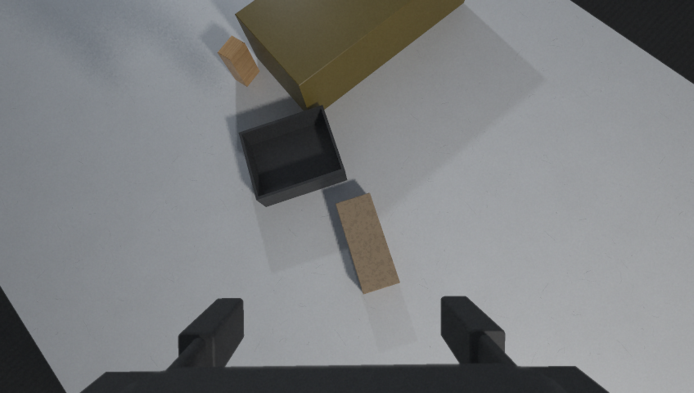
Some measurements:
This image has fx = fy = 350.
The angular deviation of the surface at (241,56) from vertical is 0°.
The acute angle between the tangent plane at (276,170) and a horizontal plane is 0°.
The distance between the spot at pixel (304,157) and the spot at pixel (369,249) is 13.9 cm.
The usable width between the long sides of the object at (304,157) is 7.8 cm.
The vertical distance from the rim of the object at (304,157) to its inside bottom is 3.3 cm.
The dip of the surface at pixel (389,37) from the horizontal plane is 90°.
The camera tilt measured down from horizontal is 75°.
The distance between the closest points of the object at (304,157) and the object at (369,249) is 2.9 cm.
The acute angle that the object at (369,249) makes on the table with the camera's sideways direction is 73°.
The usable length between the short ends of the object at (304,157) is 9.5 cm.
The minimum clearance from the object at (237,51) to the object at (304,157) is 7.9 cm.
